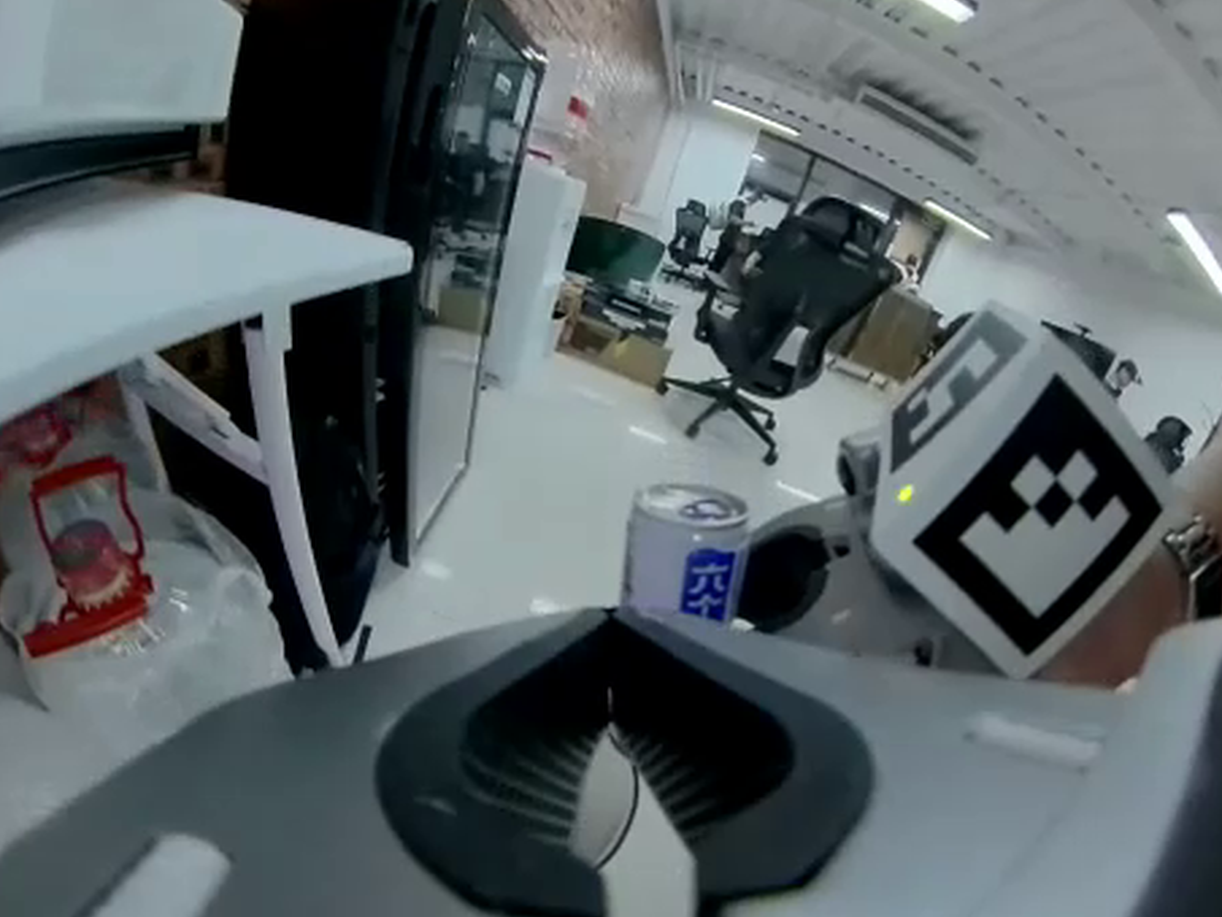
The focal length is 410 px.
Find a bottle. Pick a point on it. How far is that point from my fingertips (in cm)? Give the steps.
Where the fingertips would meet: at (621, 600), depth ≈ 11.0 cm
Bottle: at (688, 553), depth ≈ 13.8 cm
Forward = object depth - fingertip depth = 13.8 - 11.0 = 2.8 cm
Right of the fingertips ≈ 2.5 cm
Down from the fingertips ≈ -0.3 cm
Straight-line distance = √(forward² + right² + down²) = √(2.8² + 2.5² + (-0.3)²) = 3.8 cm
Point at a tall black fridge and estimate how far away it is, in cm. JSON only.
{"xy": [333, 106], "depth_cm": 42.5}
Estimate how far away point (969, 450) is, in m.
0.072
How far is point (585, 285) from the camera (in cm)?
198.4
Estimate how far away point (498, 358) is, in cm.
155.8
